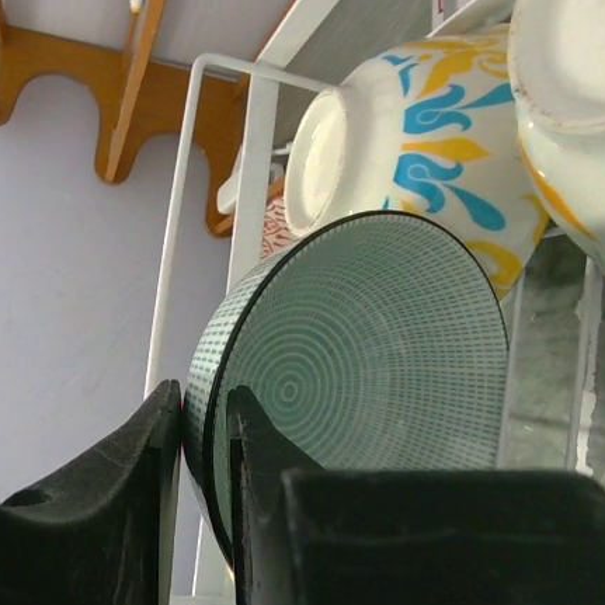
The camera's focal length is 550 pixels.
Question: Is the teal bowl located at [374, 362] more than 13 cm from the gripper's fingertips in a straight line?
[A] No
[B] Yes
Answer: [A]

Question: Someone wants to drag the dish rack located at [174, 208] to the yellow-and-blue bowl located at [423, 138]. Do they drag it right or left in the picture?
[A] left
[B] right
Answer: [B]

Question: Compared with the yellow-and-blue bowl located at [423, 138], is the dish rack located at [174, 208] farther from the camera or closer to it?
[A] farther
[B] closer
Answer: [A]

